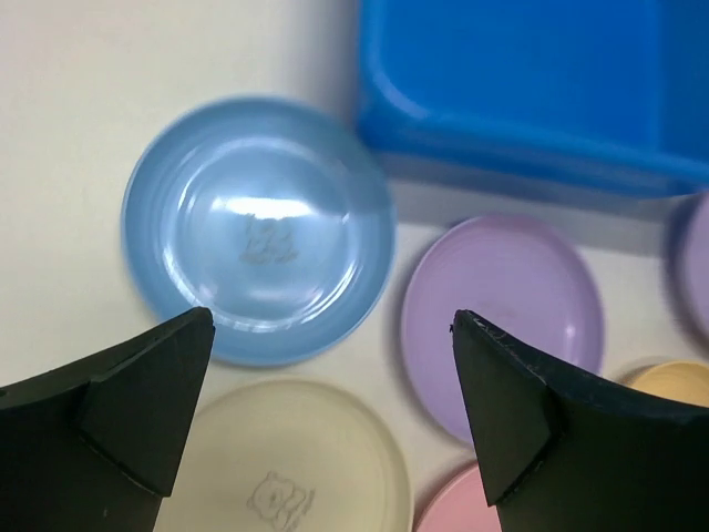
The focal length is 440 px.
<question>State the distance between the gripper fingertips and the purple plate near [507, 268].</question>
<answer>Around 11.6 in</answer>
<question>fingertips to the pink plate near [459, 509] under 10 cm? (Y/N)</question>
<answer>N</answer>
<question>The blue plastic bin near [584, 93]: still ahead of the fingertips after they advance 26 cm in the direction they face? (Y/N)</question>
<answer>Y</answer>
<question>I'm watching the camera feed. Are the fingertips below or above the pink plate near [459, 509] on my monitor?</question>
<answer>Above</answer>
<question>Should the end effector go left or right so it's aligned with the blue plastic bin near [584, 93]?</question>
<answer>Right</answer>
